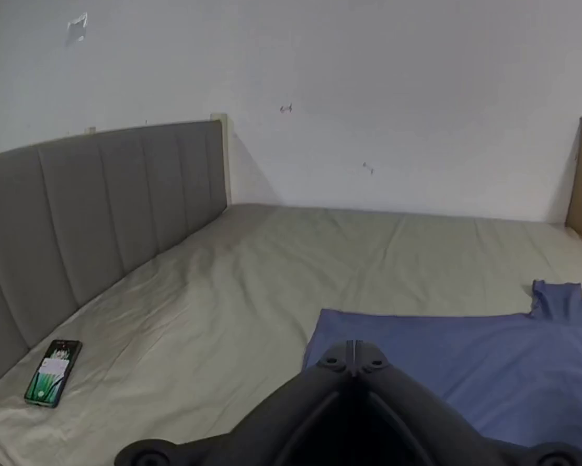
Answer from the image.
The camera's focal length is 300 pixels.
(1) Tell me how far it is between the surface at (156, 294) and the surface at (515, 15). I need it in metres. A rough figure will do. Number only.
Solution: 1.50
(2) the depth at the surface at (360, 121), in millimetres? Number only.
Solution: 1054
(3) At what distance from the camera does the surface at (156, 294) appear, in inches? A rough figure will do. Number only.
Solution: 24
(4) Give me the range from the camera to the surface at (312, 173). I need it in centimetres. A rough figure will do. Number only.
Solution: 118
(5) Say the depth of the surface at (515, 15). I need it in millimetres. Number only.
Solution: 699
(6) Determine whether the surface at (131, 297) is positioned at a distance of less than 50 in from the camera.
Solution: Yep
